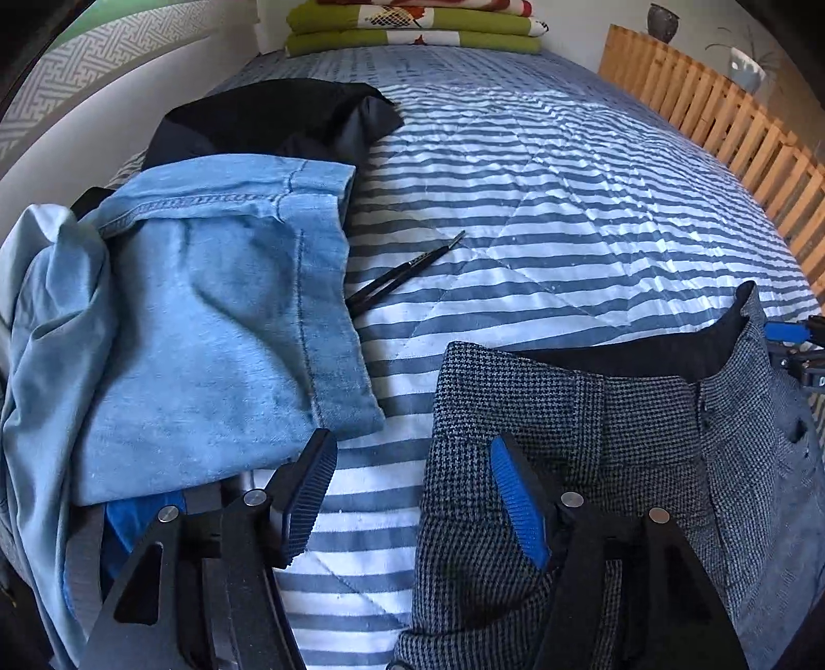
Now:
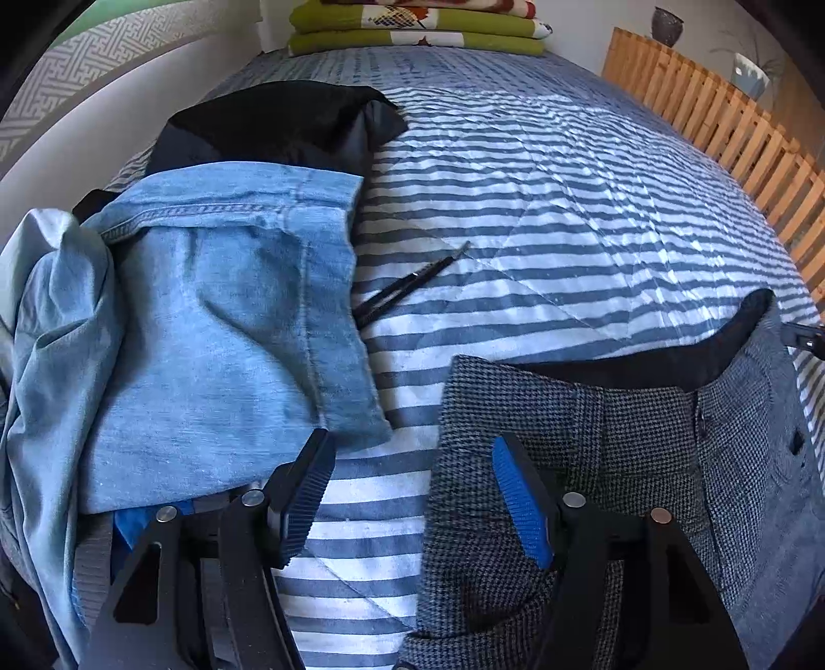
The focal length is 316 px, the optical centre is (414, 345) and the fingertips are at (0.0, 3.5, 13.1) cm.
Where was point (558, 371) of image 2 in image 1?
[556, 358]
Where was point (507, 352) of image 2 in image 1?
[503, 340]
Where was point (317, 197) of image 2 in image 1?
[310, 185]
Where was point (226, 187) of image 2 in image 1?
[221, 178]
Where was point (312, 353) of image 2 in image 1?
[304, 340]
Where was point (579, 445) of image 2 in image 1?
[580, 434]
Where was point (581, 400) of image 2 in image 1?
[581, 388]
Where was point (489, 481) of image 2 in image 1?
[485, 469]
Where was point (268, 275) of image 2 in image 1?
[261, 264]
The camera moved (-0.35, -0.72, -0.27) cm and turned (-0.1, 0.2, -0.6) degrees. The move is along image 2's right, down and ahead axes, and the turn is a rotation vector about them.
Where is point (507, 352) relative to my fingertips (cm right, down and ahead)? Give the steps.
Same point in image 1: (503, 340)
Lens distortion: small
Without the rotation = (503, 340) rotated by (0.1, -0.2, 0.6) degrees = (502, 340)
Parallax in y = 340 - 352 = -12 px
Pixels from centre = 340 - 345 = -5 px
Depth = (focal length · move down - pixels from centre · move ahead) / parallax = (316 · (-0.72) - (-5) · (-0.27)) / (-12) = (-227.52 - 1.35) / (-12) = -228.87 / (-12) = 19.1 cm
Right of the camera ≈ 5.8 cm
Down from the camera ≈ 0.4 cm
From the fingertips = (right, down, depth) - fingertips = (5.8, 0.4, 19.1) - (0.0, 3.5, 13.1) = (5.8, -3.1, 6.0) cm
Would closing now pinch that exact spot? no
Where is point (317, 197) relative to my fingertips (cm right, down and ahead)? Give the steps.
Same point in image 1: (310, 185)
Lens distortion: too large to triangulate
Depth by eye ≈ 14.5 cm
Right of the camera ≈ -5.0 cm
Down from the camera ≈ -7.7 cm
From the fingertips = (right, down, depth) - fingertips = (-5.0, -7.7, 14.5) - (0.0, 3.5, 13.1) = (-5.0, -11.2, 1.4) cm
Would closing now pinch that exact spot? no
